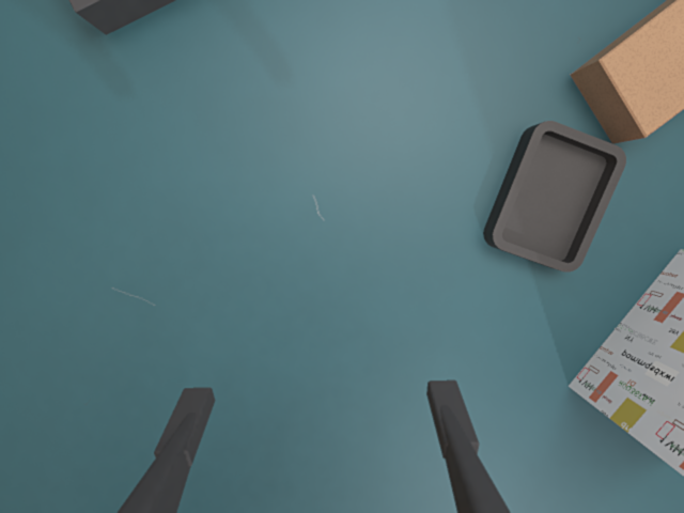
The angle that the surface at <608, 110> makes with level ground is 90 deg.
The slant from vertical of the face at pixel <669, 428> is 0 deg.
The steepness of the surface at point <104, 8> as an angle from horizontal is 90 deg.
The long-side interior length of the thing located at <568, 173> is 6 cm.
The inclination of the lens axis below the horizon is 81 deg.
